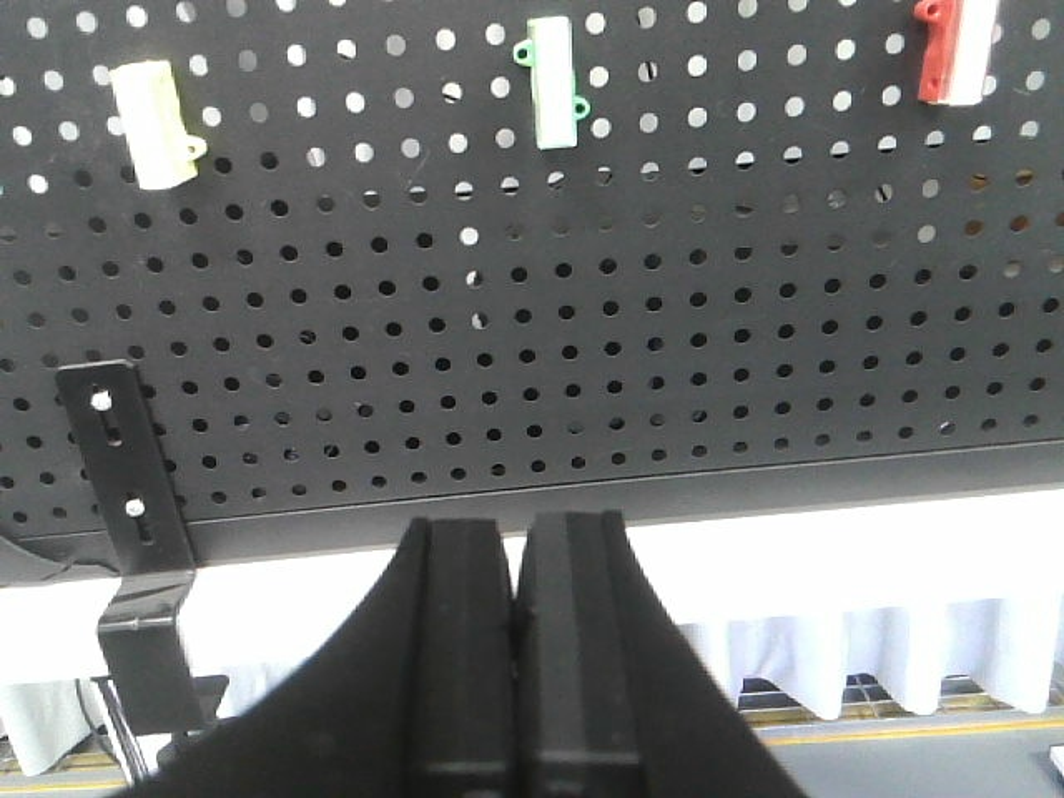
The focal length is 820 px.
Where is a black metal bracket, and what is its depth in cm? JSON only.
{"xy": [102, 394], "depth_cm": 30.9}
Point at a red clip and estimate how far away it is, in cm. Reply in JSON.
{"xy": [940, 73], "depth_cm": 26.1}
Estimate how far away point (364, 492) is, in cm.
33.1
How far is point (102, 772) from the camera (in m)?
1.310
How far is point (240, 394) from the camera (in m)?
0.312
